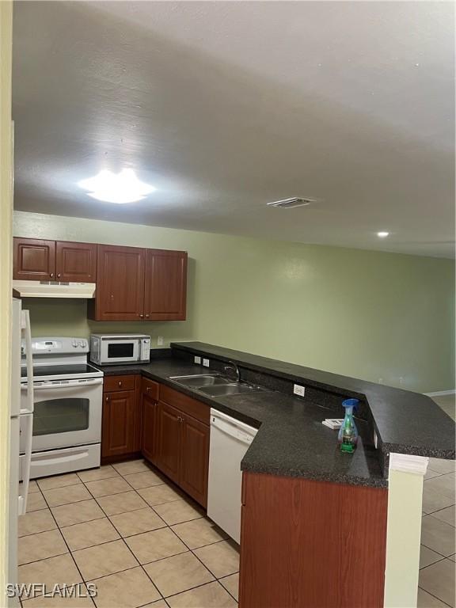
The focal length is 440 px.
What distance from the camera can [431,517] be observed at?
334cm

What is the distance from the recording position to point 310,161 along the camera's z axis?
7.85 feet

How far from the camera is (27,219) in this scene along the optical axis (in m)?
4.14

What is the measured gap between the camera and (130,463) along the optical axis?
4.12m

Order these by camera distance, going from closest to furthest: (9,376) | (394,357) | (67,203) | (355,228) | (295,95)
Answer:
(9,376) → (295,95) → (67,203) → (355,228) → (394,357)

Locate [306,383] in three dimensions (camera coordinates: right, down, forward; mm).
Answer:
(551, 557, 3084)

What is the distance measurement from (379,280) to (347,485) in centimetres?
548

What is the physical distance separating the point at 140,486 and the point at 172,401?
77 centimetres

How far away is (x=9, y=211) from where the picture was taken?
1.02 meters

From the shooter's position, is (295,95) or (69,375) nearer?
(295,95)

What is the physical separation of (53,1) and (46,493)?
3.41 m

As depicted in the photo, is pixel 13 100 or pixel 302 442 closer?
pixel 13 100

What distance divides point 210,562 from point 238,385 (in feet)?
4.58

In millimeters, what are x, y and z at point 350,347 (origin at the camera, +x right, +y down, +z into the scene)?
(1828, 657, 6586)

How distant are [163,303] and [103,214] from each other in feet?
3.51

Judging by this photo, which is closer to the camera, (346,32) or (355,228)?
(346,32)

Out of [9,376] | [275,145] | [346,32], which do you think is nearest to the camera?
[9,376]

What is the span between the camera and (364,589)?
174 centimetres

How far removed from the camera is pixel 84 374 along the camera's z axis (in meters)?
3.83

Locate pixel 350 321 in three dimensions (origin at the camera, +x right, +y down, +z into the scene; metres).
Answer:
(1.82, 0.27, 6.56)

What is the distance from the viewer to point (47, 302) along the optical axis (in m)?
4.25

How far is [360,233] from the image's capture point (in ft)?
16.1

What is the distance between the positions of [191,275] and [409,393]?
9.89 ft
